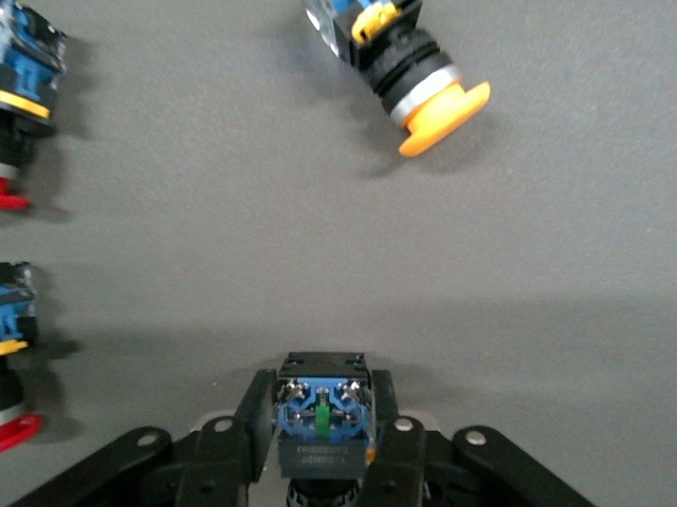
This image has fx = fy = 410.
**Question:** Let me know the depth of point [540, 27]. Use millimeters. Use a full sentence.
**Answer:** Point [540, 27] appears at a camera distance of 165 mm.

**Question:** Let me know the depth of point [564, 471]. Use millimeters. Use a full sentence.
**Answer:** Point [564, 471] appears at a camera distance of 181 mm.

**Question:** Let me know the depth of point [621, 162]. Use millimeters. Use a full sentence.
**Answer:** Point [621, 162] appears at a camera distance of 169 mm.

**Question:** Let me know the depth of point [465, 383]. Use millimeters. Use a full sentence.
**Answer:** Point [465, 383] appears at a camera distance of 178 mm.

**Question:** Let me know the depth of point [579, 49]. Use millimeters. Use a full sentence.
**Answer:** Point [579, 49] appears at a camera distance of 165 mm.

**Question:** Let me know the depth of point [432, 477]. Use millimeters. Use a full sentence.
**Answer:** Point [432, 477] appears at a camera distance of 105 mm.

